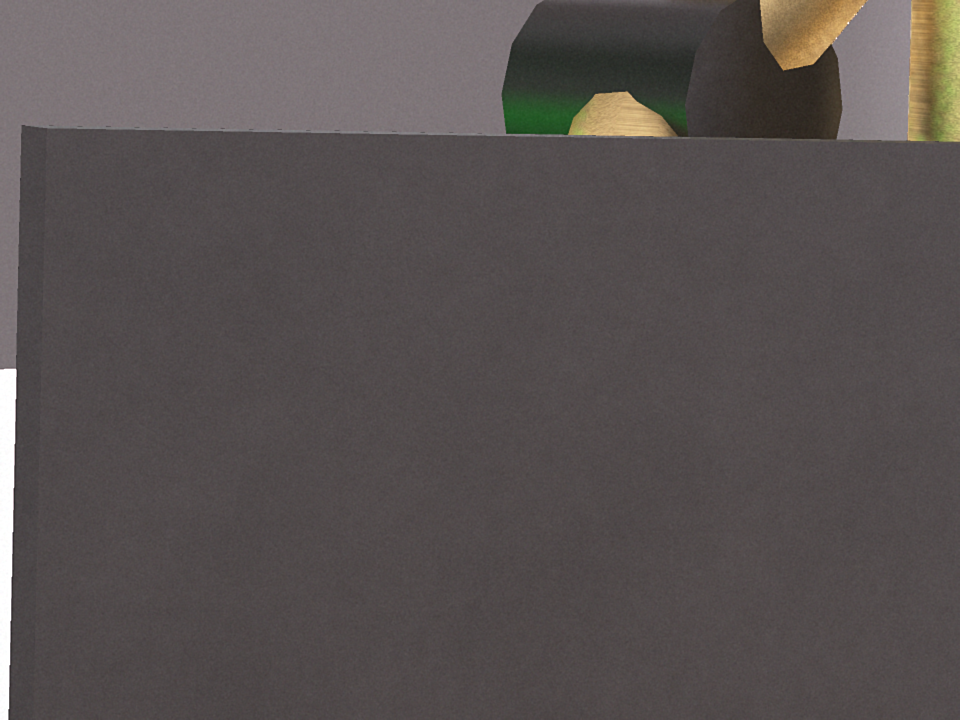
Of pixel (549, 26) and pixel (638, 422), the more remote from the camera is pixel (549, 26).
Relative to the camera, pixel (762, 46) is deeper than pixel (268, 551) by 428 mm.
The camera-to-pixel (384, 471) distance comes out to 1053 mm.
